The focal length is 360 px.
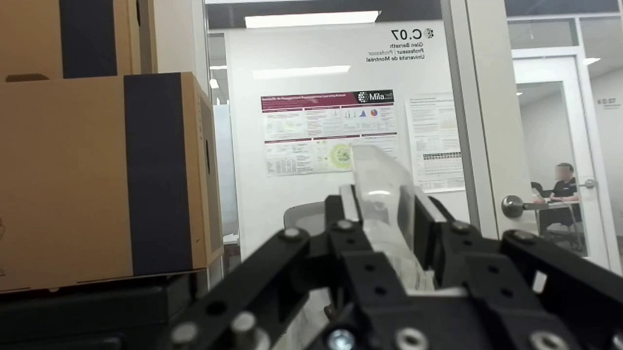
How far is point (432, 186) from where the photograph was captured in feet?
10.263

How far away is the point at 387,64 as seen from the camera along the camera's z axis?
287.9cm

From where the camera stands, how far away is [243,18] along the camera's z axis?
2.516 meters

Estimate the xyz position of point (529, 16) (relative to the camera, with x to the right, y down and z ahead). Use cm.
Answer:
(203.2, -147.4, 331.3)

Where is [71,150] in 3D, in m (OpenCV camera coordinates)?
(-0.671, -0.070, 1.005)

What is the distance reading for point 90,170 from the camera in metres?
1.010

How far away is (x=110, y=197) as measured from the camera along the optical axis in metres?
1.012

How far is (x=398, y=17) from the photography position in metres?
2.617

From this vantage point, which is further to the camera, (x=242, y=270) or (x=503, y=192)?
(x=503, y=192)

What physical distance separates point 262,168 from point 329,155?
0.560 m

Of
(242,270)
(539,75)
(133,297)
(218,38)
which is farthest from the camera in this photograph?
(539,75)

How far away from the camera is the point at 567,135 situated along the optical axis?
11.375ft

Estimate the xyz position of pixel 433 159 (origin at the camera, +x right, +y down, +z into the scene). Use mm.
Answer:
(1086, -139, 3144)

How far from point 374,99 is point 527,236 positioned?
9.887 ft

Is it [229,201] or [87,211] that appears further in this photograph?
[229,201]

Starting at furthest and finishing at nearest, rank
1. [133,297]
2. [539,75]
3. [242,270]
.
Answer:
[539,75], [133,297], [242,270]

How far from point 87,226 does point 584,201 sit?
13.265ft

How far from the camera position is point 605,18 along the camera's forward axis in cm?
331.6

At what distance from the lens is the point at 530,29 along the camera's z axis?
331.6 centimetres

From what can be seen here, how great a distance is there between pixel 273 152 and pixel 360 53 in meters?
1.023

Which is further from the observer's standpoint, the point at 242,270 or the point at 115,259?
the point at 115,259

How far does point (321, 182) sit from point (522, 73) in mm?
2221

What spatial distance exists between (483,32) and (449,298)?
182.4 cm
